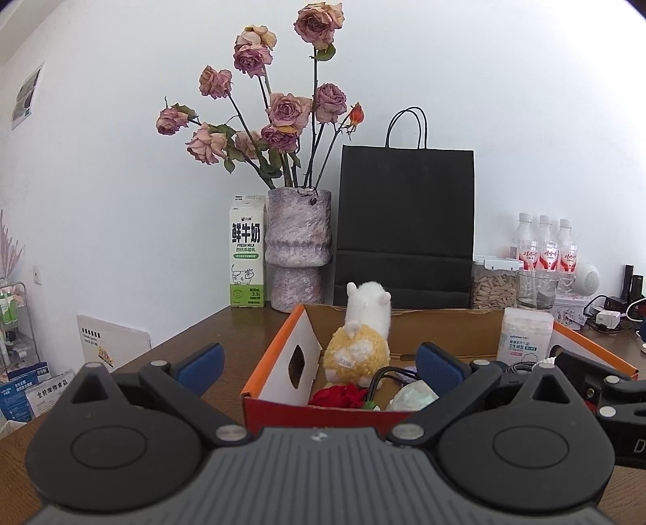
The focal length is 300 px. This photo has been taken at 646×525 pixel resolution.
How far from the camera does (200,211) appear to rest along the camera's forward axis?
2.320 ft

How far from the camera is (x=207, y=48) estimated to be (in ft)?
2.100

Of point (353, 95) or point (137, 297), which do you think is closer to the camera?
point (353, 95)

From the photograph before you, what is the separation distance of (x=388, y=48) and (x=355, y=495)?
78.7 cm

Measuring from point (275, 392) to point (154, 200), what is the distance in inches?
28.99

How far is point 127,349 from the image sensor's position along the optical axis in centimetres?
82.5

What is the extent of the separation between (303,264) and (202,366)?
442 mm

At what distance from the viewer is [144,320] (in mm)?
792

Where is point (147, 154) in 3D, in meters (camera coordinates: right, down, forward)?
(-0.495, -0.331, 0.718)

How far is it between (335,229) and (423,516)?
1.904 feet

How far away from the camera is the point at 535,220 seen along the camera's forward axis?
0.544 metres

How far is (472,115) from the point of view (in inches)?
21.89

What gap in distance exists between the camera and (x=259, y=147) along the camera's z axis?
1.775 ft

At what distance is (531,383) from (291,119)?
476mm

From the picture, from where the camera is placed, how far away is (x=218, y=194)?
69.3cm

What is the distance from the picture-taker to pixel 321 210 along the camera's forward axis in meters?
0.553

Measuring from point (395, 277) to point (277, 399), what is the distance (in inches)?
14.92

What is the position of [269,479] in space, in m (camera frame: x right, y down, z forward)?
(-0.009, 0.038, 0.044)

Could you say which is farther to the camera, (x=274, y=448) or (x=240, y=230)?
(x=240, y=230)

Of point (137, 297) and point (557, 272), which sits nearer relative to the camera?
point (557, 272)

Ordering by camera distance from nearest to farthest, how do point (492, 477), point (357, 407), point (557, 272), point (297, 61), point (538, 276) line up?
point (492, 477)
point (357, 407)
point (538, 276)
point (557, 272)
point (297, 61)

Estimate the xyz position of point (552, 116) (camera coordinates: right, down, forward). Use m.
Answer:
(0.576, -0.381, 0.508)

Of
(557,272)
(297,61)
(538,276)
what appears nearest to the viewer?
(538,276)
